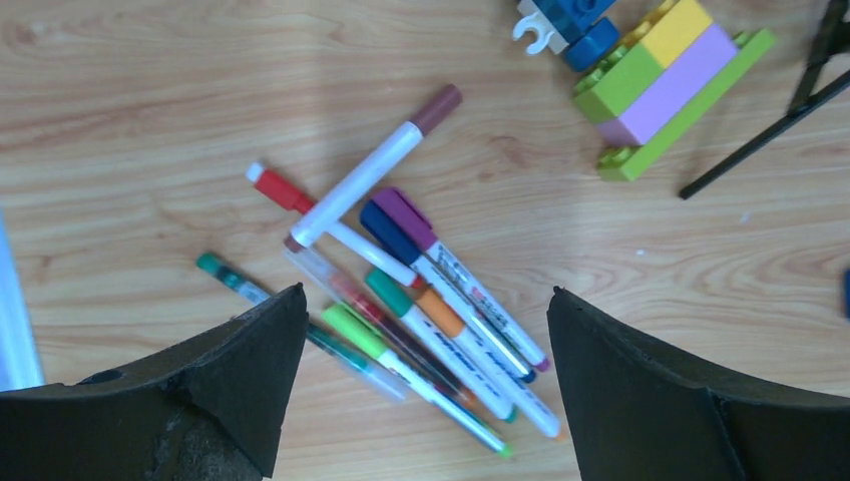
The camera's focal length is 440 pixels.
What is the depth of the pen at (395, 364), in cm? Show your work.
Actual size ≈ 14.0 cm
Opposite edges: (328, 308), (506, 457)
Size in pixels = √((506 - 328)² + (457 - 308)²) = 232 px
Distance from the camera = focal length × actual size / size in pixels = 440 × 14.0 / 232 = 26.6 cm
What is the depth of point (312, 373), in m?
0.259
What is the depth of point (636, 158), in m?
0.214
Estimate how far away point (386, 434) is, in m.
0.266
